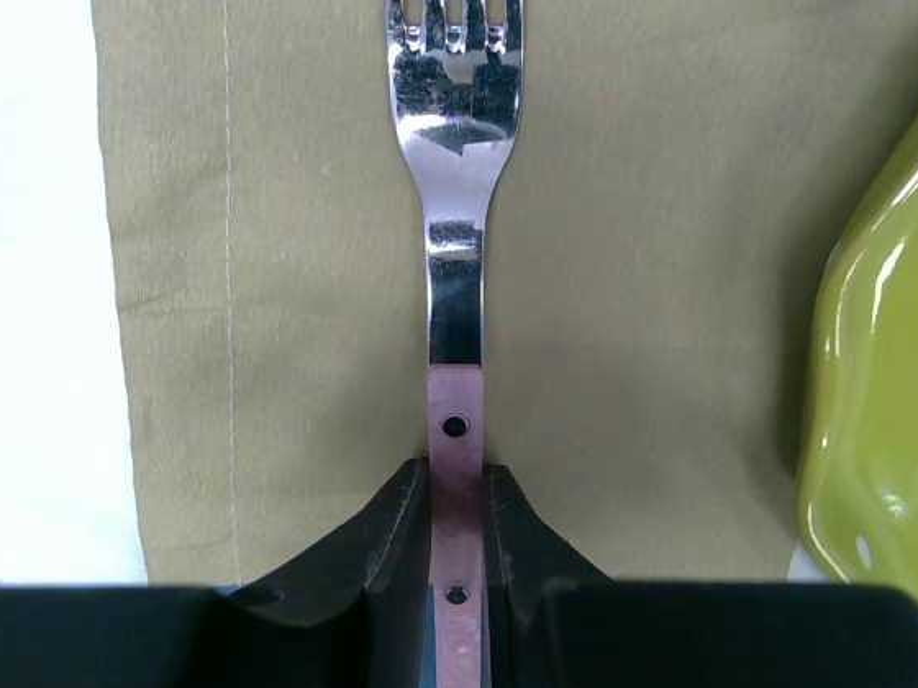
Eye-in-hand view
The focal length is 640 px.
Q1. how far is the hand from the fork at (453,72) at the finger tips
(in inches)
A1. Approximately 3.3 inches

